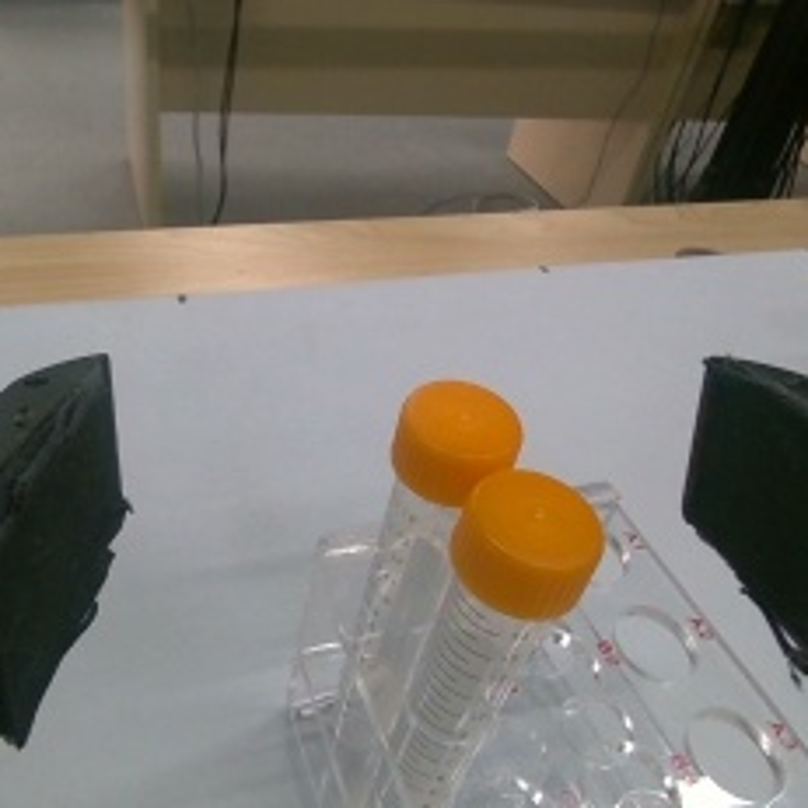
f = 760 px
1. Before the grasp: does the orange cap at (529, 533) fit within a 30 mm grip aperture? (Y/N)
Y
